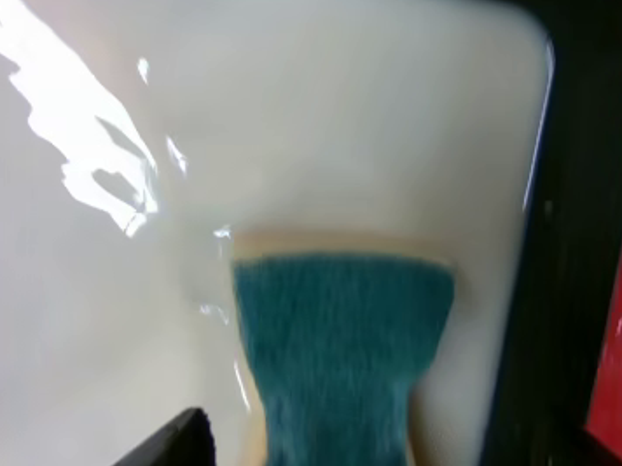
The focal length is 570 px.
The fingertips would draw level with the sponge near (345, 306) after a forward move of 41 mm.
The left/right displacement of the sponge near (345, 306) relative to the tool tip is 6 mm left.
